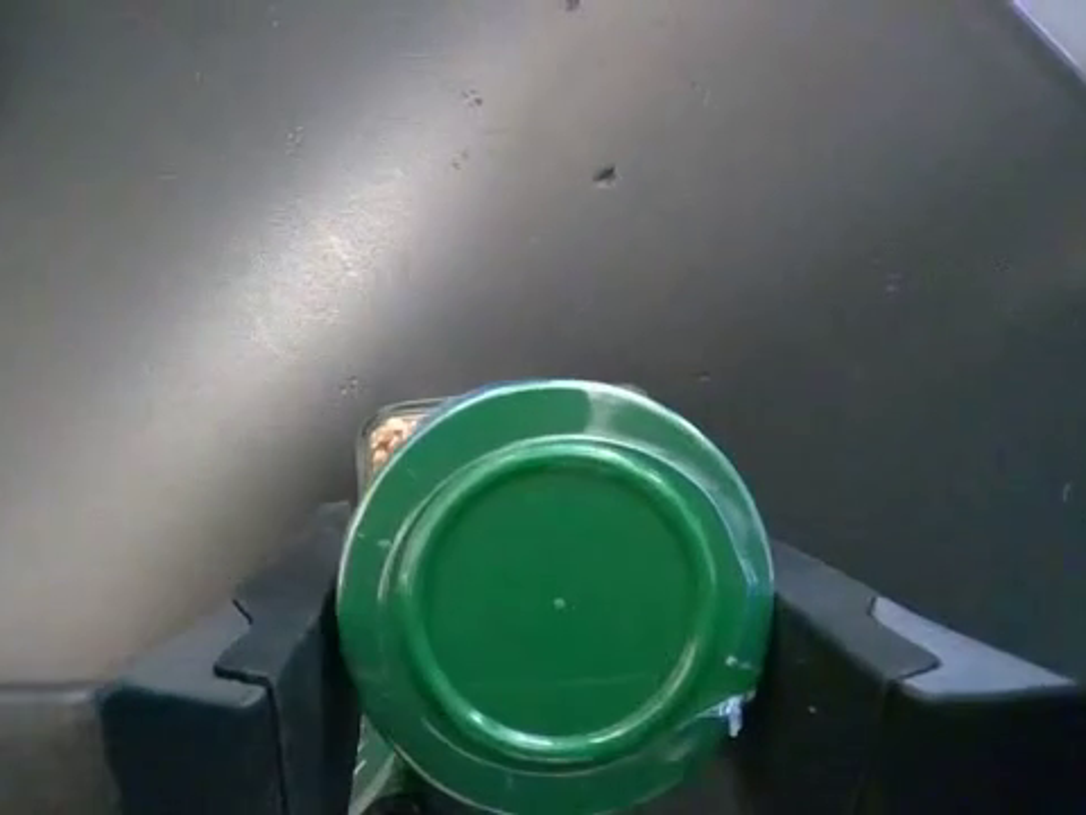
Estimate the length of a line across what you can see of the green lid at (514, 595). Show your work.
Actual size ≈ 4.4 cm
Opposite edges: (340, 589), (770, 605)
Apparent size = √((770 − 340)² + (605 − 589)²) = 430 px
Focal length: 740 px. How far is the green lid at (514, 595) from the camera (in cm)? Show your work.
Distance = focal length × actual size / apparent size = 740 × 4.4 / 430 = 7.6 cm
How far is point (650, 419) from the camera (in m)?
0.08
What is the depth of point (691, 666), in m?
0.07
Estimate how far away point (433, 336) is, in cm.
17.6
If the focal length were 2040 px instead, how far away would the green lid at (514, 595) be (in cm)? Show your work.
Distance = focal length × actual size / apparent size = 2040 × 4.4 / 430 = 20.9 cm
